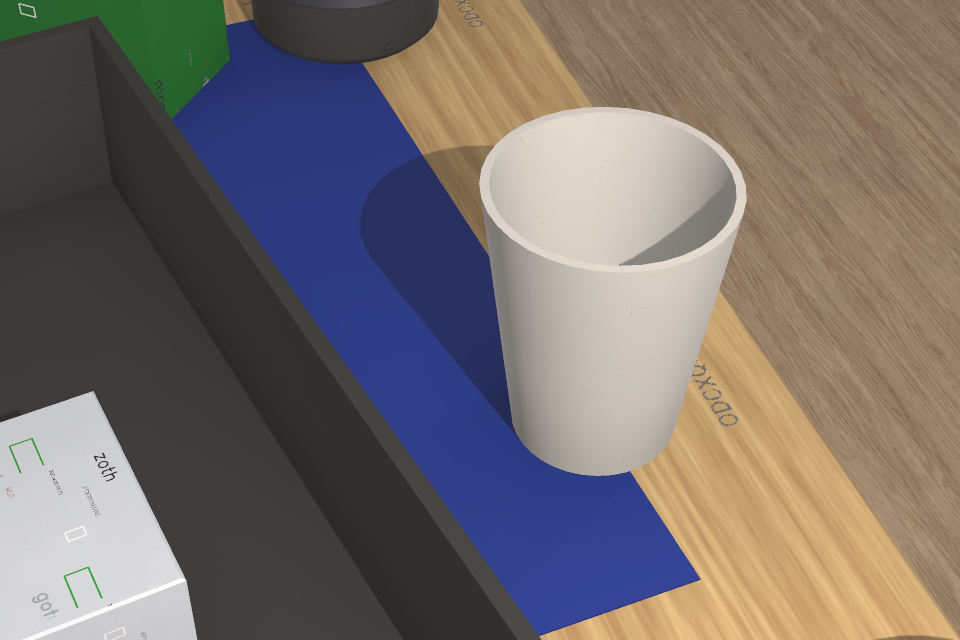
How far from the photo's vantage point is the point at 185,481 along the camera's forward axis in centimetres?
52.5

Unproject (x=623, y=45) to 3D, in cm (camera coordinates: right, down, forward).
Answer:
(18.3, -35.1, 204.5)

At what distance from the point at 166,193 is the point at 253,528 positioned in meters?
0.133

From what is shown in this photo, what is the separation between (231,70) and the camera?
0.705 m

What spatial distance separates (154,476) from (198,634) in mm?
67

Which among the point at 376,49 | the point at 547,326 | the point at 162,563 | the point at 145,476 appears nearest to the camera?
the point at 162,563

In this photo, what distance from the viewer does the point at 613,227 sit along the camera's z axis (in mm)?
538

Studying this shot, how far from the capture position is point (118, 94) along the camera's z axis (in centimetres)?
58.7

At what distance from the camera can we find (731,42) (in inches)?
80.83

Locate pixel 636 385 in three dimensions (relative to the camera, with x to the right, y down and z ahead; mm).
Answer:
(49, 20, 498)

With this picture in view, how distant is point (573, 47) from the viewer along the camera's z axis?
2041 mm

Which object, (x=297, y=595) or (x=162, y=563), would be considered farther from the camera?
(x=297, y=595)

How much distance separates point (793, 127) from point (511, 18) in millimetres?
1238

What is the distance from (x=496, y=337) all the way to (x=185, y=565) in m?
0.146

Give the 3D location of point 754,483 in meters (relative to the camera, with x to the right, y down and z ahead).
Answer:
(0.091, 0.054, 0.532)

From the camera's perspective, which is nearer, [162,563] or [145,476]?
[162,563]

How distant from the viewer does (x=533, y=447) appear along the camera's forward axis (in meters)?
0.537

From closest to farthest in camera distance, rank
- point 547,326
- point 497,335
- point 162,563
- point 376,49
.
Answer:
point 162,563
point 547,326
point 497,335
point 376,49

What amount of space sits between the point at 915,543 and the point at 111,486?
1149 mm

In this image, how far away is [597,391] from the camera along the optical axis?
49.8 centimetres

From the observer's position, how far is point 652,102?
76.94 inches

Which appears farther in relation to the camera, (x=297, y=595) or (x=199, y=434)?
(x=199, y=434)

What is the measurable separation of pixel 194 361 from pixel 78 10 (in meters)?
0.172
